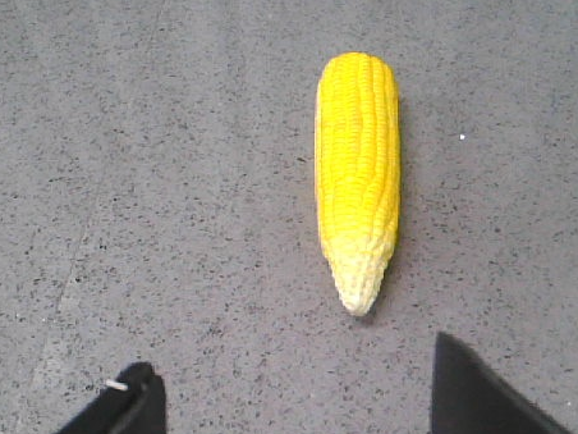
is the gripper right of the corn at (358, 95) no
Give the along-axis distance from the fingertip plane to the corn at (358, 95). 10.7 inches in the pointing direction.
